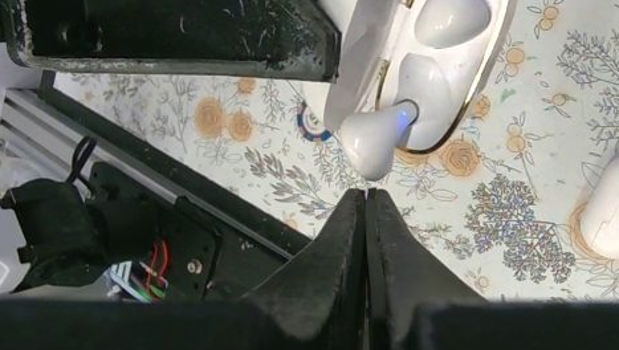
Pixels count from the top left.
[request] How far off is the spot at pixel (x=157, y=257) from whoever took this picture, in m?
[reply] approximately 0.601 m
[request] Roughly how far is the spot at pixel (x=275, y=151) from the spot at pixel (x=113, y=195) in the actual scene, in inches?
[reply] approximately 8.6 in
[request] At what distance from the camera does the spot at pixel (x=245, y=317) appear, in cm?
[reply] approximately 3.5 cm
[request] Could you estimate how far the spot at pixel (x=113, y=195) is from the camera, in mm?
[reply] approximately 634 mm
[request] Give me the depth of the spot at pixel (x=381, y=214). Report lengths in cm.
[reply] approximately 12.3 cm
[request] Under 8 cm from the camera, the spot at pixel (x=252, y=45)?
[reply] no
